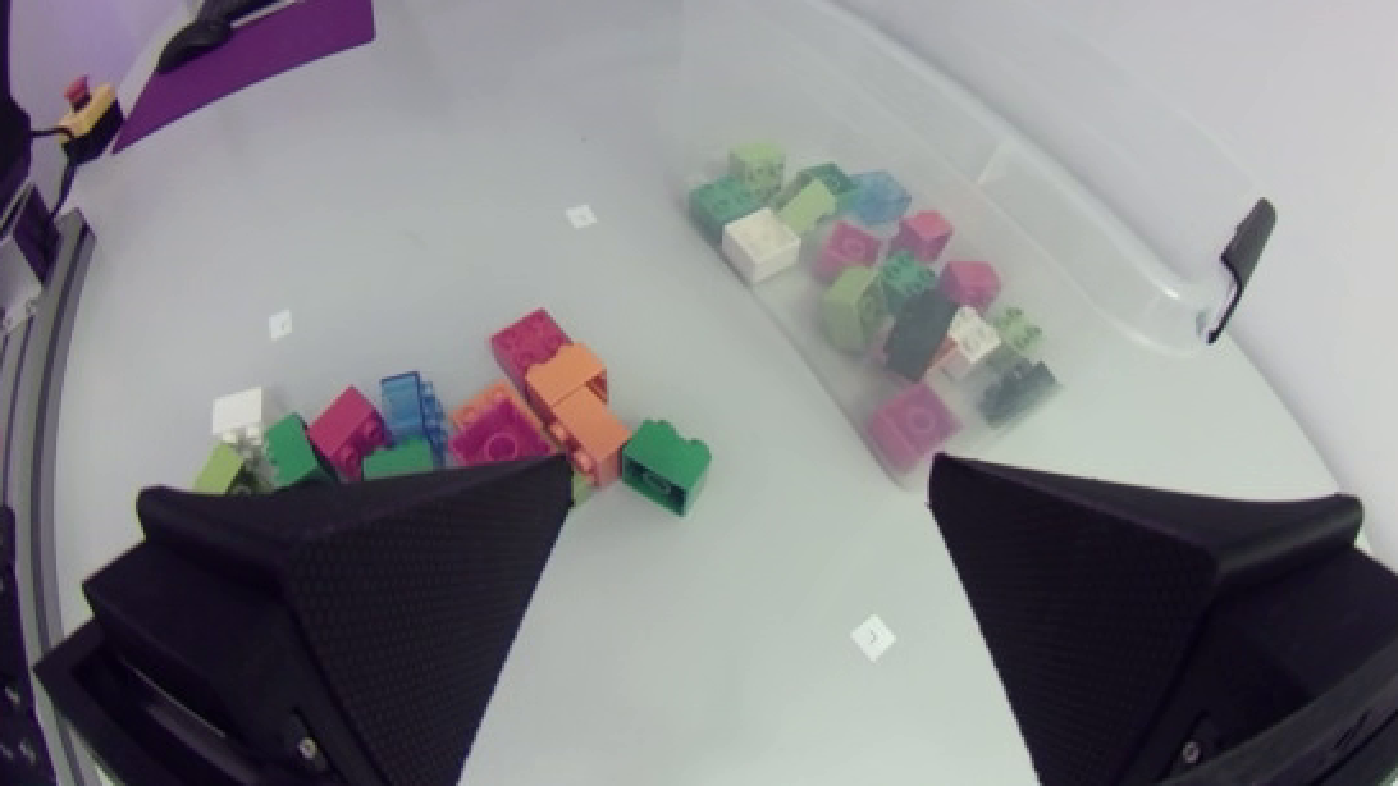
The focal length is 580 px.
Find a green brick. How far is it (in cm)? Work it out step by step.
Location: (664, 459)
Edges: (627, 443), (701, 485)
Size in pixels = √((701 - 627)² + (485 - 443)²) = 85 px
True size ≈ 3.4 cm
Depth = focal length · true size / size in pixels = 580 · 3.4 / 85 = 23.2 cm
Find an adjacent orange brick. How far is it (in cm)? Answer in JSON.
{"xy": [572, 372], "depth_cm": 23.9}
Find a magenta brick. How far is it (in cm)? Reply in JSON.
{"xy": [971, 285], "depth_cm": 17.9}
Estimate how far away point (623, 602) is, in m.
0.211
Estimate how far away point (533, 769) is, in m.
0.159
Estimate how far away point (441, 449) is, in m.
0.225
